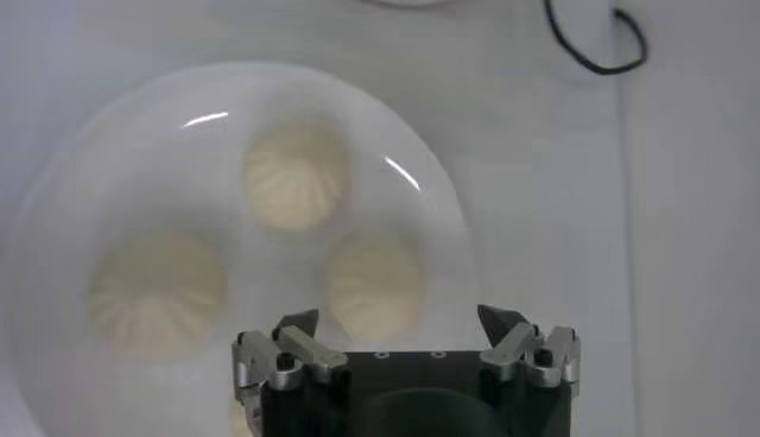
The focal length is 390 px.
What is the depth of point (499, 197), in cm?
40.0
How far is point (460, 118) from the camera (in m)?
0.395
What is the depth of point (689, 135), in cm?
48.3
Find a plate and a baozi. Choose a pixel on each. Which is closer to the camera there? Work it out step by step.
Plate: at (178, 131), depth ≈ 28.1 cm
Baozi: at (375, 285), depth ≈ 33.2 cm
Comparison: 28.1 < 33.2
Closer: plate
